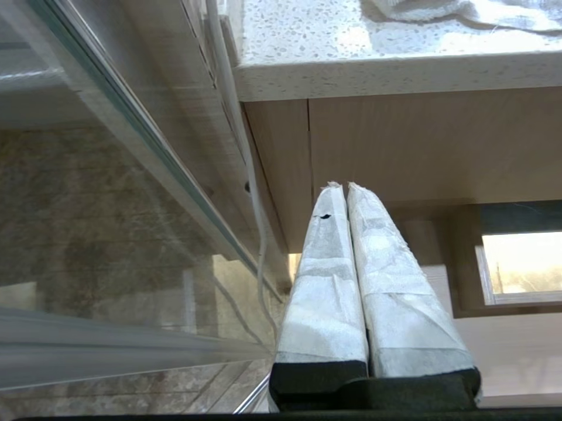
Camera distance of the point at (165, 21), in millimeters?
about 211 millimeters
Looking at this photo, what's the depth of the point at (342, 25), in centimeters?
about 27.9 centimeters
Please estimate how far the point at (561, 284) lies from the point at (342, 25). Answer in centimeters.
about 79.3 centimeters
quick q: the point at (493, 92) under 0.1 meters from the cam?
no
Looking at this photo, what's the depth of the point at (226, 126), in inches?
about 11.6 inches
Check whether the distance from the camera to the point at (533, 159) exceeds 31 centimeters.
yes
